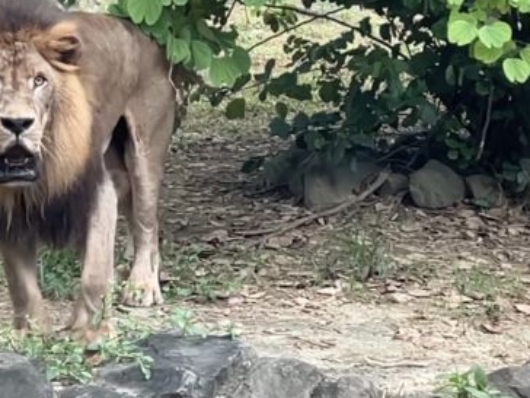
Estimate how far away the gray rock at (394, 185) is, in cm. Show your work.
Edge pixels: (379, 188), (407, 188)
Physical span ≈ 14.3 cm
Span in pixels = 407 - 379 = 28 px
Focal length ≈ 3090 px
Distance = focal length × physical span / span in pixels = 3090 × 14.3 / 28 = 1578.1 cm
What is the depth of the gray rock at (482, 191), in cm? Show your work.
Edge pixels: (465, 178), (504, 203)
Physical span ≈ 23.2 cm
Span in pixels = √((504 - 465)² + (203 - 178)²) = 46 px
Distance = focal length × physical span / span in pixels = 3090 × 23.2 / 46 = 1558.4 cm
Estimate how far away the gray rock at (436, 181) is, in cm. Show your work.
Edge pixels: (408, 185), (465, 185)
Physical span ≈ 28.1 cm
Span in pixels = 465 - 408 = 57 px
Distance = focal length × physical span / span in pixels = 3090 × 28.1 / 57 = 1523.3 cm
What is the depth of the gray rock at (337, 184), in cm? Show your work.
Edge pixels: (303, 174), (380, 171)
Physical span ≈ 38.2 cm
Span in pixels = √((380 - 303)² + (174 - 171)²) = 77 px
Distance = focal length × physical span / span in pixels = 3090 × 38.2 / 77 = 1533.0 cm
